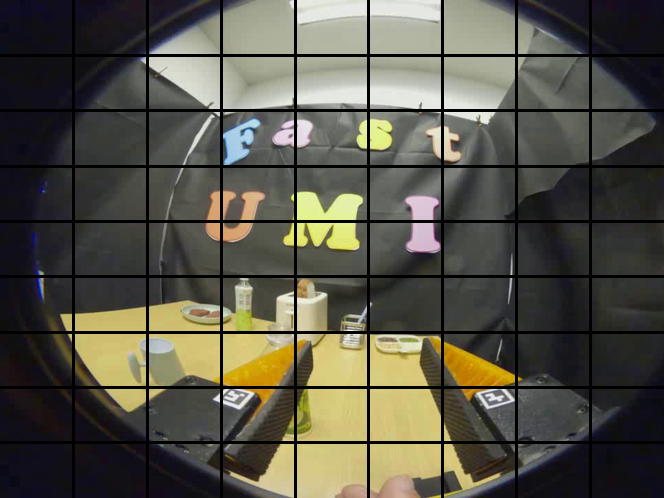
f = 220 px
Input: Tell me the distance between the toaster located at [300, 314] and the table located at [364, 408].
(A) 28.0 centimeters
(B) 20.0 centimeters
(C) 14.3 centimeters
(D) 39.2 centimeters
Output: D
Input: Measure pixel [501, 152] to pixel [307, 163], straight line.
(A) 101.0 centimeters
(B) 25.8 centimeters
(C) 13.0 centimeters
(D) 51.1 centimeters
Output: A
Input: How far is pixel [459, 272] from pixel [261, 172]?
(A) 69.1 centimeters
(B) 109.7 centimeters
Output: B
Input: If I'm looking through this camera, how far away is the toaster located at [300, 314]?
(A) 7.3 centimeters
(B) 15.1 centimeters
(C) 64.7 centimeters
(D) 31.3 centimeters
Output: C
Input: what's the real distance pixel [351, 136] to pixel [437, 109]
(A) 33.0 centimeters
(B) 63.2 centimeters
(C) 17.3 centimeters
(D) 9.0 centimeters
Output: B
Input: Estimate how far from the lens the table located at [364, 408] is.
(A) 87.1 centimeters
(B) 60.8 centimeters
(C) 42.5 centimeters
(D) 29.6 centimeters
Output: D
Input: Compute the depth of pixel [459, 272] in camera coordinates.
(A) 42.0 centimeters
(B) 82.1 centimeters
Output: B
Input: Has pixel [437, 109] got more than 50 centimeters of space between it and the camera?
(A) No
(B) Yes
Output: B
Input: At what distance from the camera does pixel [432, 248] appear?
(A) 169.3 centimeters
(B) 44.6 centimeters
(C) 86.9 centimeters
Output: C
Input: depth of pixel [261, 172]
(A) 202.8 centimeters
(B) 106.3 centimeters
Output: B
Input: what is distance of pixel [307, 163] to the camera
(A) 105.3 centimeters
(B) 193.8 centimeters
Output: A
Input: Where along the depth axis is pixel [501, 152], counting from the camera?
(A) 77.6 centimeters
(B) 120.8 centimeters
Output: A
